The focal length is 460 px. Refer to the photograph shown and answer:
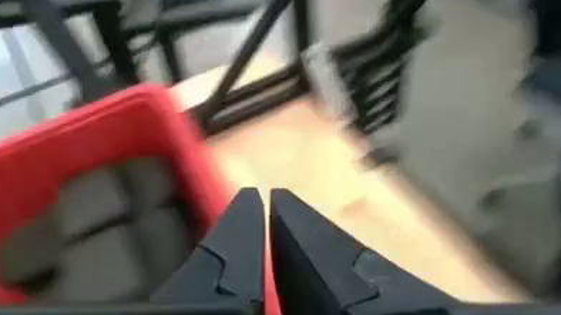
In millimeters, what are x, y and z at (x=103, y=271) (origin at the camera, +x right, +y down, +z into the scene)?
(-205, 132, 519)

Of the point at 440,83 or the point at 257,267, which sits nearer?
the point at 257,267

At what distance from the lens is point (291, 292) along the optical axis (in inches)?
3.38

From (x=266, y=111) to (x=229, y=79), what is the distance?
9.2 centimetres

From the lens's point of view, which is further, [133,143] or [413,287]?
[133,143]

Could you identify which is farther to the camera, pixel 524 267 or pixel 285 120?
pixel 285 120

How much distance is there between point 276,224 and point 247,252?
0.02 m

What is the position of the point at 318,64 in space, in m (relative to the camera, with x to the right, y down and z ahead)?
(0.065, -0.166, 0.828)

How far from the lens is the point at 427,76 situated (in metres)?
2.26

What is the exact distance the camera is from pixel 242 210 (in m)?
0.09

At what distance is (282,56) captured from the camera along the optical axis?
0.94m

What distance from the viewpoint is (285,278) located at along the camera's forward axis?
0.09 m

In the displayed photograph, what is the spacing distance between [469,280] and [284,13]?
1.570ft

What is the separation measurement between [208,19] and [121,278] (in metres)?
0.67

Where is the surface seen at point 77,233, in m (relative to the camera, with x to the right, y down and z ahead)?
(-0.260, 0.097, 0.569)

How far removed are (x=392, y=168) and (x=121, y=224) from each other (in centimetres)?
41.1

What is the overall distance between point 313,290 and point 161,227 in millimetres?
510

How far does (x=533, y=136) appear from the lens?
1.94 meters

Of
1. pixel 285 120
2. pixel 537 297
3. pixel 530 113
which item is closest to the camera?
pixel 537 297

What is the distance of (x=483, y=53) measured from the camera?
2.33 m

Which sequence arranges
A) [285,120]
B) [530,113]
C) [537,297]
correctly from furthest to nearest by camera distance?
[530,113], [285,120], [537,297]

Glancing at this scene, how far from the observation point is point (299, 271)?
79mm

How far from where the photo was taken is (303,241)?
0.259ft
